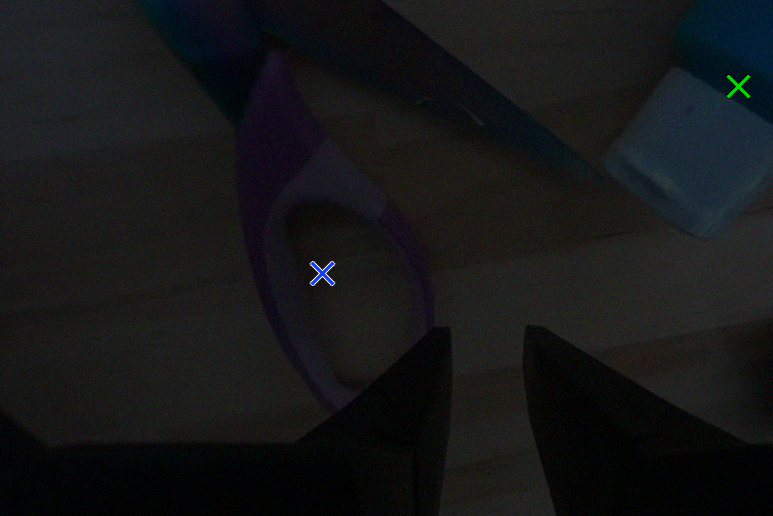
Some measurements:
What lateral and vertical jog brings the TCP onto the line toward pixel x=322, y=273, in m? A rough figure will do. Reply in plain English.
Go 0.04 m to the left and 0.01 m up.
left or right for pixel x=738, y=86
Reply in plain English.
It's right for pixel x=738, y=86.
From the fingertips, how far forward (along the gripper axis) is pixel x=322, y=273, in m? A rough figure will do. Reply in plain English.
Estimated 0.01 m.
